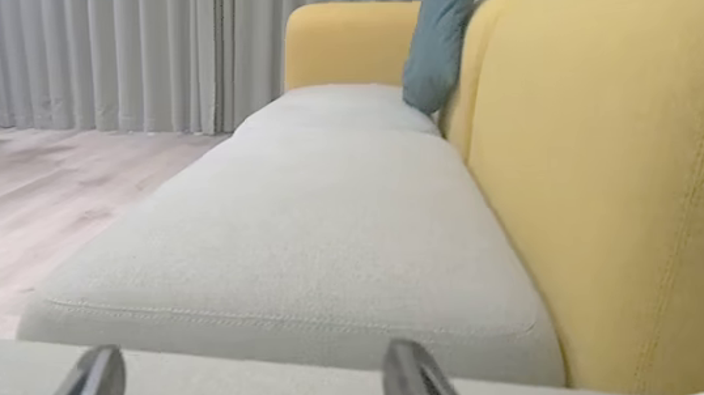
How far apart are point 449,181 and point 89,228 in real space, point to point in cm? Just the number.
130.6
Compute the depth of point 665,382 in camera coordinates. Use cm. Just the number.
54.9
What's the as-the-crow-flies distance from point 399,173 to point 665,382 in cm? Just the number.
63.3
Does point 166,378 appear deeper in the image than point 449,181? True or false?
false
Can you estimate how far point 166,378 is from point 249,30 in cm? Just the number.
350.4
